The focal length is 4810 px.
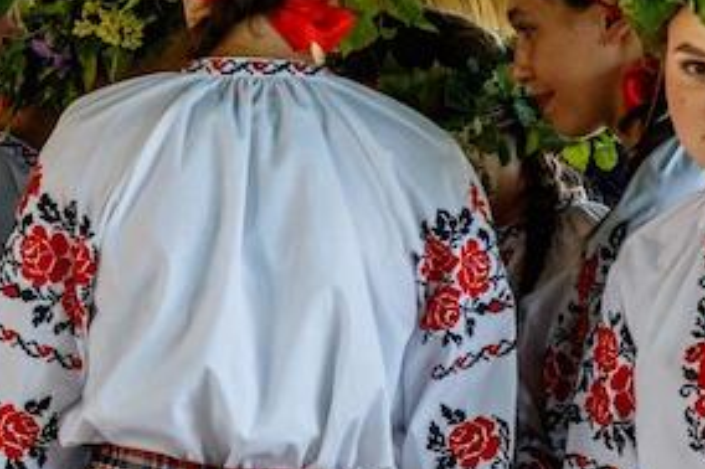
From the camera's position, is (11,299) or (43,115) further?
(43,115)

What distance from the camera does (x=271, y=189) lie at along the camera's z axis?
5.25 m

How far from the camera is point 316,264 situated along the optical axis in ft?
17.0

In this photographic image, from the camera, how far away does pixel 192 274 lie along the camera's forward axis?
17.1 ft

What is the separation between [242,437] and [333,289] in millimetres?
197

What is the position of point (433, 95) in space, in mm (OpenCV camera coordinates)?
(102, -176, 6103)

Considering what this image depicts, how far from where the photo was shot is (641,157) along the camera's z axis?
19.2 feet

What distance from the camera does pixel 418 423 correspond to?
539 cm

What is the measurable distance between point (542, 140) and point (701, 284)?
2.89 feet

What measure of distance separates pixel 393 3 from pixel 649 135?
0.49 m

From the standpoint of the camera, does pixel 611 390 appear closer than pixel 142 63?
Yes

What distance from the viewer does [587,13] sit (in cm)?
593

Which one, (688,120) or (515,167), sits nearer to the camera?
(688,120)

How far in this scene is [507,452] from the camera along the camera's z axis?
545 centimetres

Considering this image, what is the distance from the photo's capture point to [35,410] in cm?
537

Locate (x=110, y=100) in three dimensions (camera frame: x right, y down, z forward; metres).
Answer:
(-0.27, -0.15, 5.38)

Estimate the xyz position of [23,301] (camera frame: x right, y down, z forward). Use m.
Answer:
(-0.37, 0.07, 5.37)

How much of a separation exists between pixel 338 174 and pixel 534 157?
915mm

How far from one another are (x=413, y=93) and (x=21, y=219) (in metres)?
0.83

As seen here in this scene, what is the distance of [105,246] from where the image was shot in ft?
17.3

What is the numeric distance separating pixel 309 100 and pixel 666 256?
0.43m
